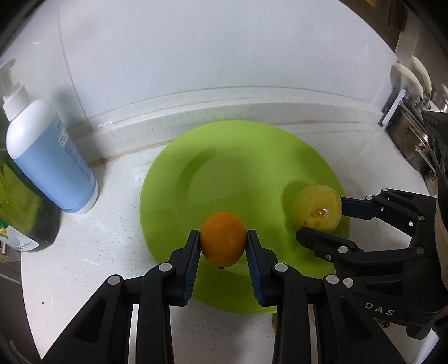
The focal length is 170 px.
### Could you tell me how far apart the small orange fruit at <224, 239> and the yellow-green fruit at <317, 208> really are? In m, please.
0.079 metres

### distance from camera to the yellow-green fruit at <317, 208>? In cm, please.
12.3 centimetres

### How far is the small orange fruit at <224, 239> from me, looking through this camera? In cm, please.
10.0 centimetres

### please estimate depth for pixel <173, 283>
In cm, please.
6.7 centimetres

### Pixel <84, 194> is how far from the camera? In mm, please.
137 millimetres

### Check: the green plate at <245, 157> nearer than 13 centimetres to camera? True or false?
false

